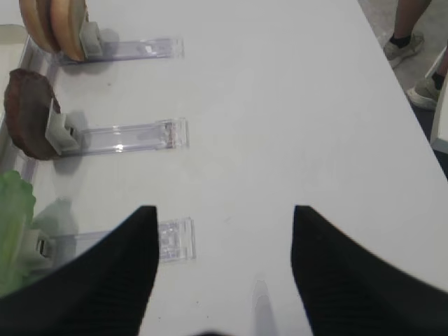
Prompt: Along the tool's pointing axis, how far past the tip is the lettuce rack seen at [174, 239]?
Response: Something like 17.1 cm.

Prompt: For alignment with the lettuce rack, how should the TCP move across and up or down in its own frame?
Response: Jog 4.8 cm to the left and 12.6 cm down.

